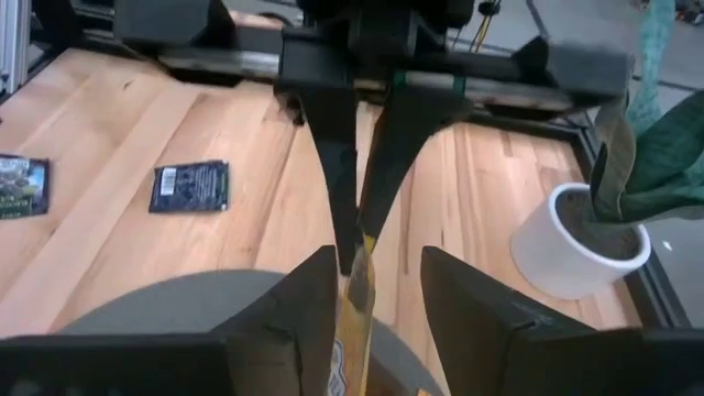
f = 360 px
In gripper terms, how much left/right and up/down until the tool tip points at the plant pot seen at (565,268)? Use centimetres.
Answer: right 18.7 cm, down 11.7 cm
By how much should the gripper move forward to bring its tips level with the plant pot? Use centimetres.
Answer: approx. 18.5 cm
